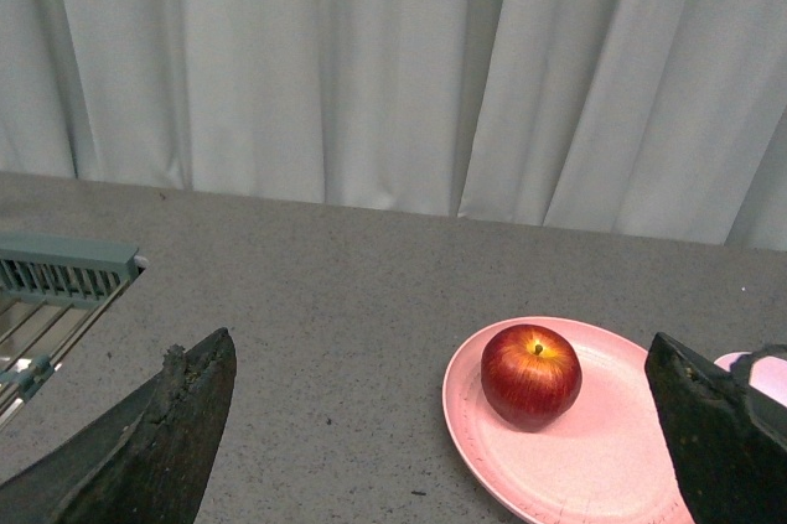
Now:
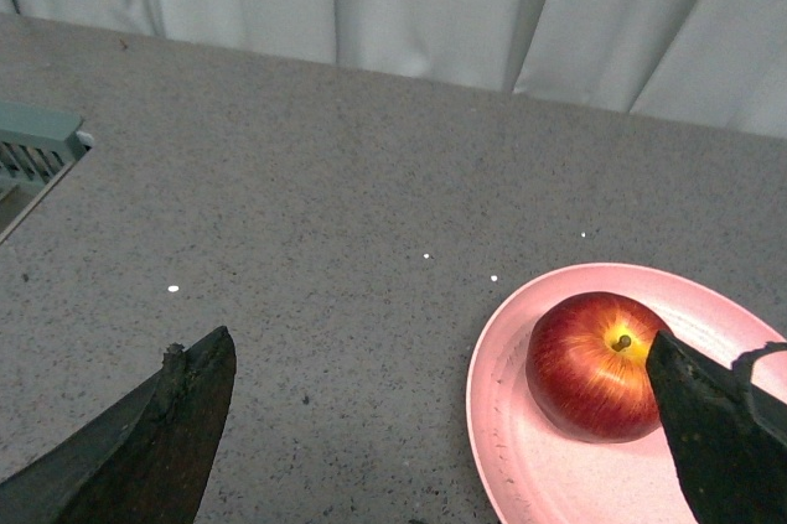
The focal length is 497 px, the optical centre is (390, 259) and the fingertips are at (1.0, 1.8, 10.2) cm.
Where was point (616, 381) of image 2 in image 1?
[534, 371]
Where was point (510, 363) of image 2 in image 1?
[472, 387]
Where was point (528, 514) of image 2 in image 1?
[494, 479]
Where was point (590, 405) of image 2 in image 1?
[522, 389]
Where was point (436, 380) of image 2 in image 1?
[421, 404]
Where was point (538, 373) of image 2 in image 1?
[487, 376]
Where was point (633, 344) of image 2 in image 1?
[544, 350]
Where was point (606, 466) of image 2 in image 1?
[545, 446]
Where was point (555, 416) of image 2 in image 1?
[503, 408]
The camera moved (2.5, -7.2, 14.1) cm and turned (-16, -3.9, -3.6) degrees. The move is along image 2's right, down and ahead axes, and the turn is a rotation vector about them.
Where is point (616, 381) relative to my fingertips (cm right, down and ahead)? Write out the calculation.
Match in image 1: (534, 371)
Lens distortion: small
Corrected for the turn = (534, 371) rotated by (16, 3.9, 3.6) degrees = (564, 241)
Shift in y = 241 - 381 = -140 px
Pixels from centre = 241 - 259 = -18 px
Depth = (focal length * move down - pixels from centre * move ahead) / shift = (497 * (-7.2) - (-18) * 14.1) / (-140) = (-3578.4 - (-253.8)) / (-140) = -3324.6 / (-140) = 23.7 cm
Right of the camera = (x - centre x) * depth / focal length = (616 - 390) * 23.7 / 497 = 10.8 cm
Down from the camera = (y - centre y) * depth / focal length = (381 - 259) * 23.7 / 497 = 5.8 cm
Offset = (right, down, depth) - fingertips = (10.8, 5.8, 23.7) - (1.0, 1.8, 10.2) = (9.8, 4.0, 13.5) cm
Between the fingers? no
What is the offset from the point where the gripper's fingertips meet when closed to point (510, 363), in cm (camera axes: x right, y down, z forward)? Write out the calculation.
Match in image 1: (472, 387)
Lens distortion: small
Corrected for the turn = (472, 387) rotated by (16, 3.9, 3.6) degrees = (500, 252)
Shift in y = 252 - 363 = -111 px
Pixels from centre = 252 - 259 = -7 px
Depth = (focal length * move down - pixels from centre * move ahead) / shift = (497 * (-7.2) - (-7) * 14.1) / (-111) = (-3578.4 - (-98.7)) / (-111) = -3479.7 / (-111) = 31.3 cm
Right of the camera = (x - centre x) * depth / focal length = (510 - 390) * 31.3 / 497 = 7.6 cm
Down from the camera = (y - centre y) * depth / focal length = (363 - 259) * 31.3 / 497 = 6.5 cm
Offset = (right, down, depth) - fingertips = (7.6, 6.5, 31.3) - (1.0, 1.8, 10.2) = (6.6, 4.7, 21.1) cm
Between the fingers? no
